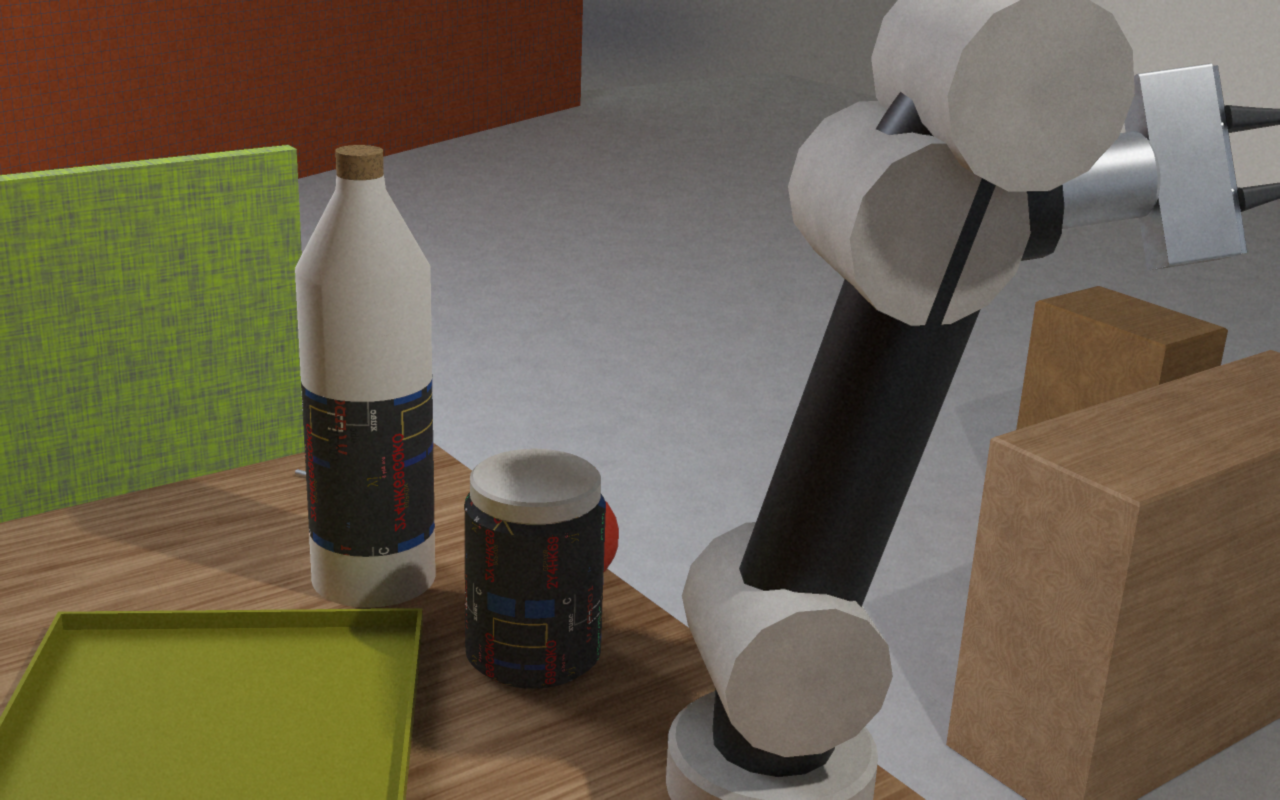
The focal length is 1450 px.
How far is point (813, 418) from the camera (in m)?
0.74
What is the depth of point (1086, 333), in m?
2.45
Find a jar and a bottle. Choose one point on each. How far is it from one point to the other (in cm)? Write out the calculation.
Jar: at (534, 567), depth ≈ 88.5 cm
Bottle: at (367, 393), depth ≈ 94.8 cm
Offset across the image ≈ 15.5 cm
Depth offset = 94.8 − 88.5 = 6.3 cm
Distance = √(offset across the image² + depth offset²) = √(15.5² + 6.3²) = 16.7 cm
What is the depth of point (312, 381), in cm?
95.7
